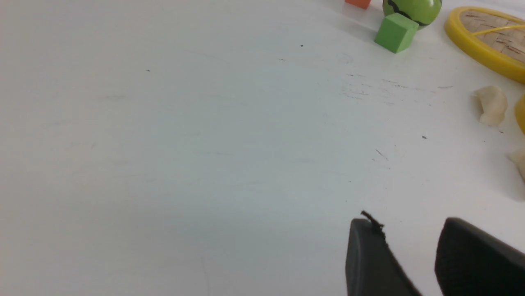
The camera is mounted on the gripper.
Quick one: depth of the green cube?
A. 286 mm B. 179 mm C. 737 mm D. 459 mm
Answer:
D. 459 mm
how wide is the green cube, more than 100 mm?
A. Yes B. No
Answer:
B. No
